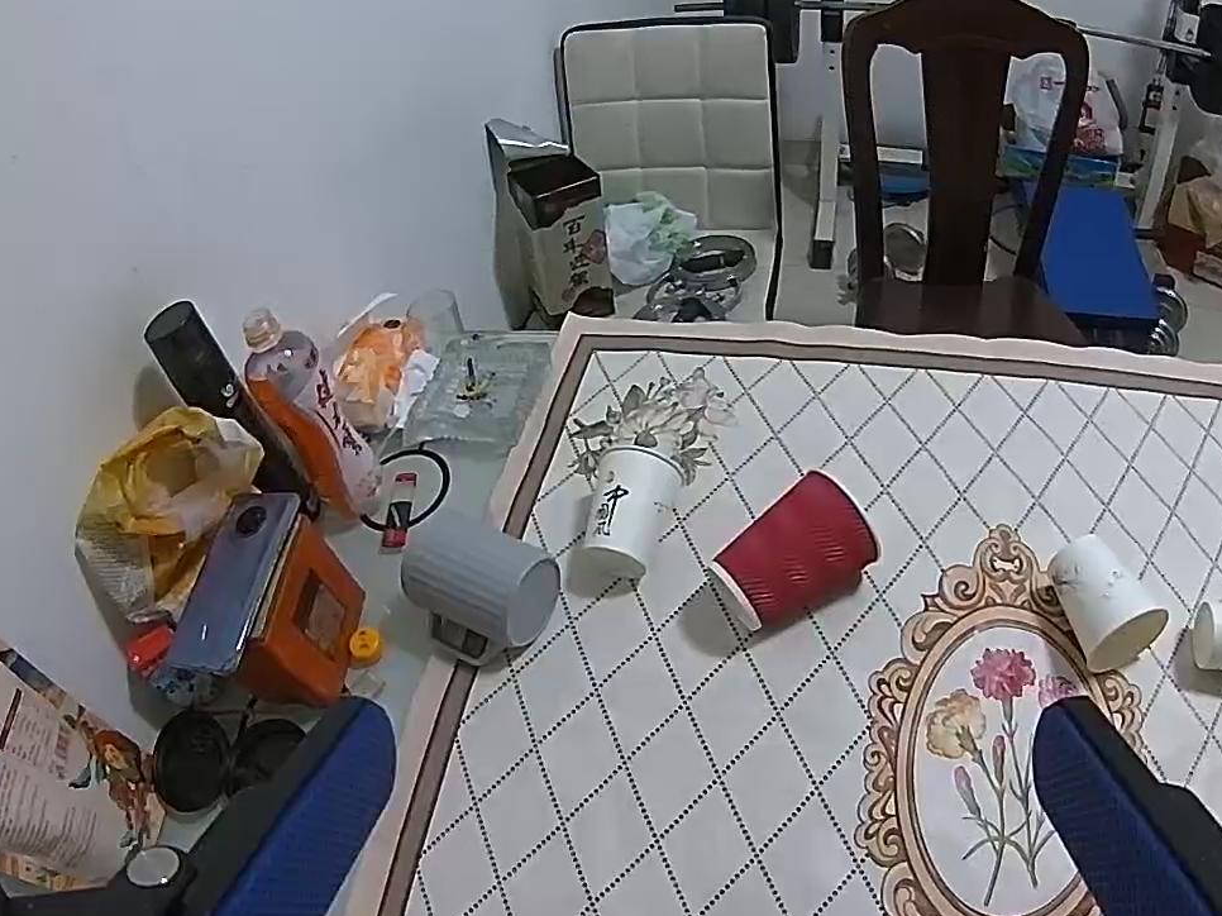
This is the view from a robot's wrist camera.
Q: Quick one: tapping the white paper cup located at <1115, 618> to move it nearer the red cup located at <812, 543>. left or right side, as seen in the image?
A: right
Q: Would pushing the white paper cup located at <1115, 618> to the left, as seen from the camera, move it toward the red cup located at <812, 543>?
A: yes
